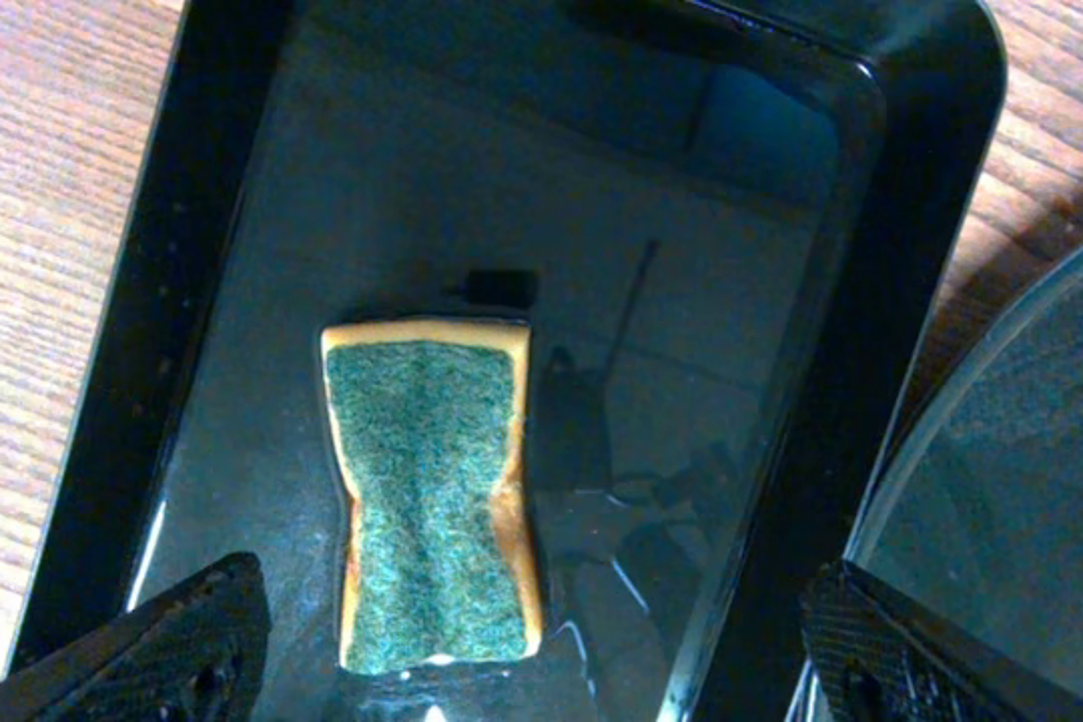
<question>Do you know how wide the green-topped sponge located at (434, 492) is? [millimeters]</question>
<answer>45</answer>
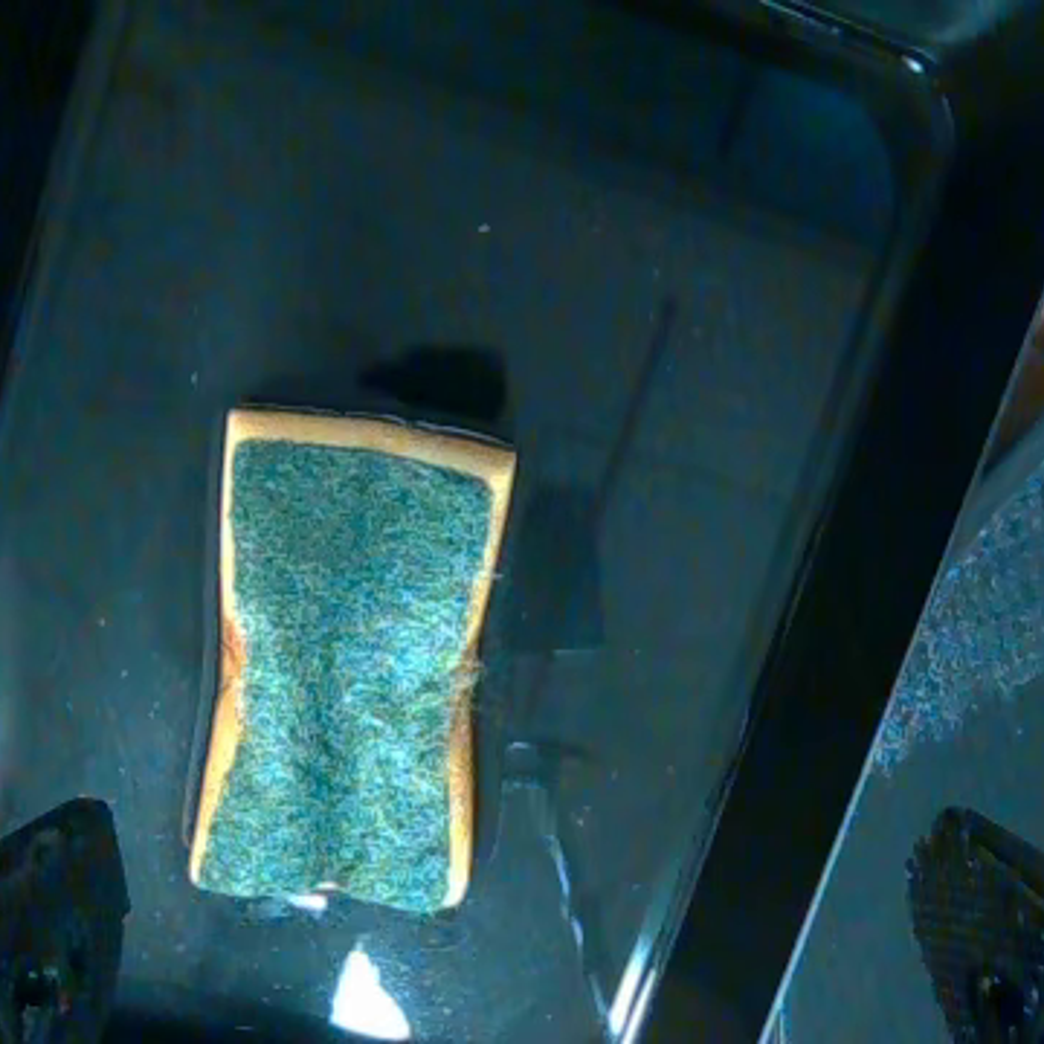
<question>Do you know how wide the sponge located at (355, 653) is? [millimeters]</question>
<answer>49</answer>
